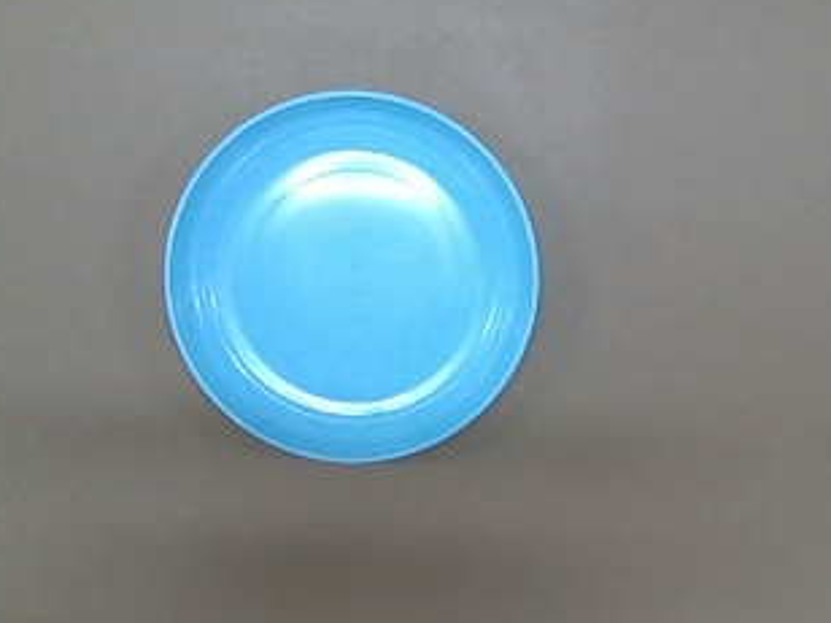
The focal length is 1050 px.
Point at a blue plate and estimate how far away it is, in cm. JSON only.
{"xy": [349, 241], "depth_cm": 56.8}
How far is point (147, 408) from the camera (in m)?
0.58
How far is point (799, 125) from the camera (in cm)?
58.0
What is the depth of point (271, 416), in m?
0.57
